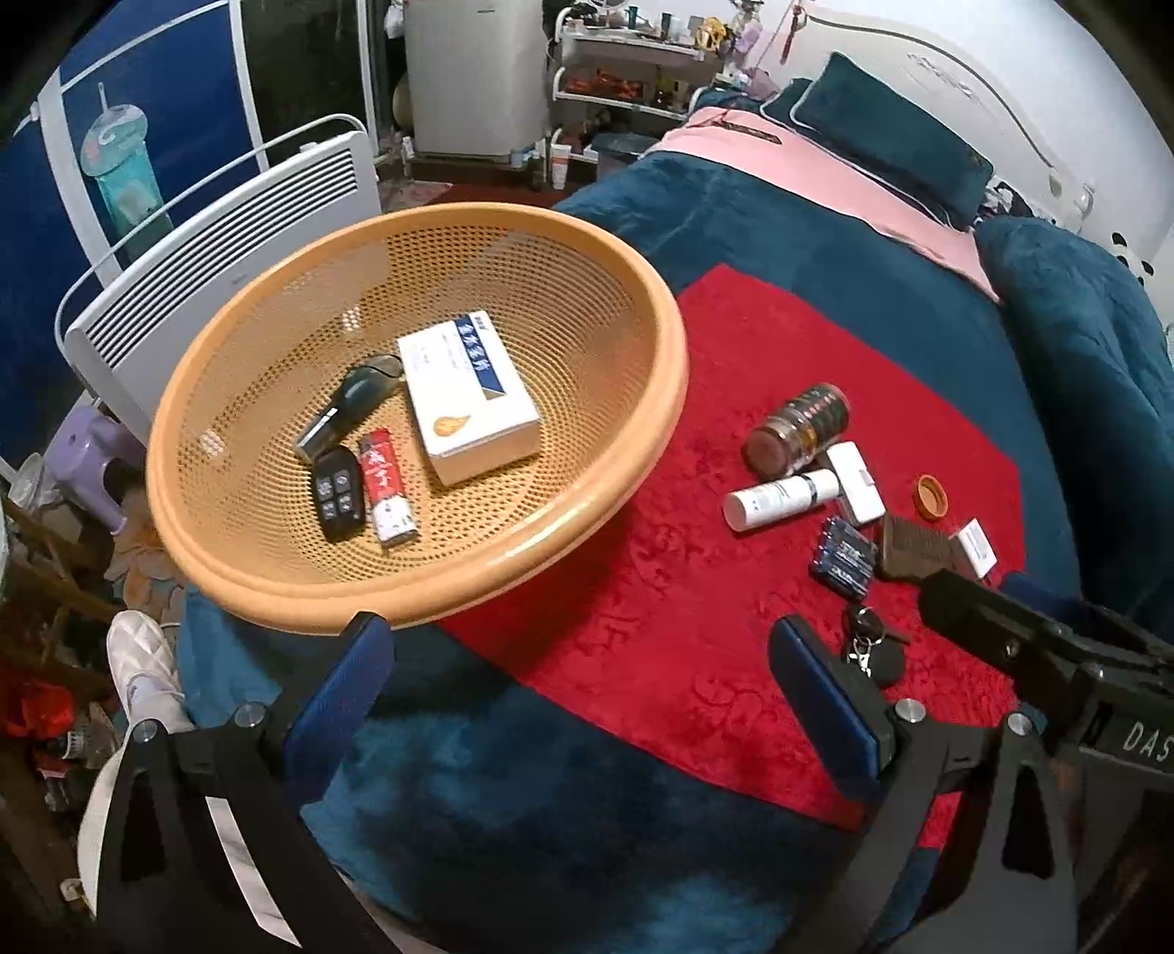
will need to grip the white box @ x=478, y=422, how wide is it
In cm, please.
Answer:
Around 6.2 cm.
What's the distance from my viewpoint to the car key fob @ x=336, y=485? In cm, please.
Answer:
Around 23.4 cm.
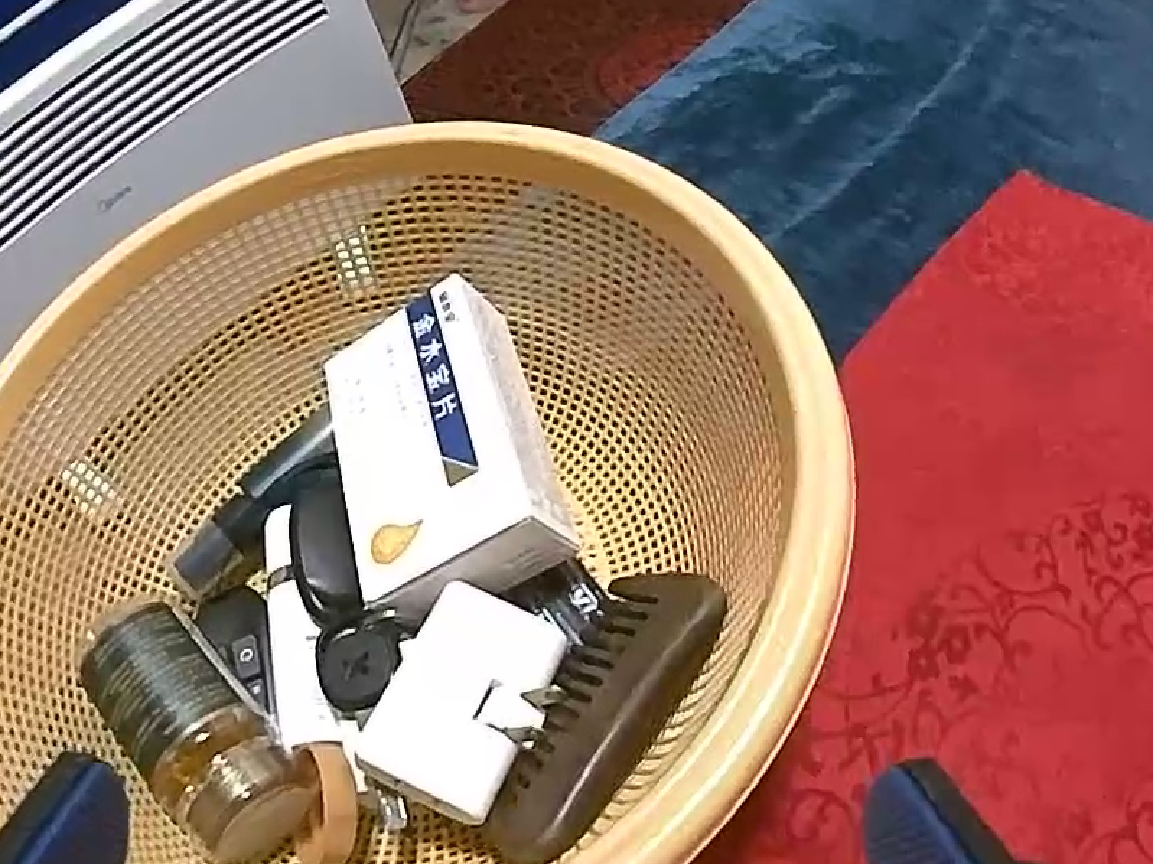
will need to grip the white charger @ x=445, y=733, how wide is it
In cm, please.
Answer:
Around 4.1 cm.
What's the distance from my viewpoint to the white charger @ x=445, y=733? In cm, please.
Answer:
Around 23.8 cm.
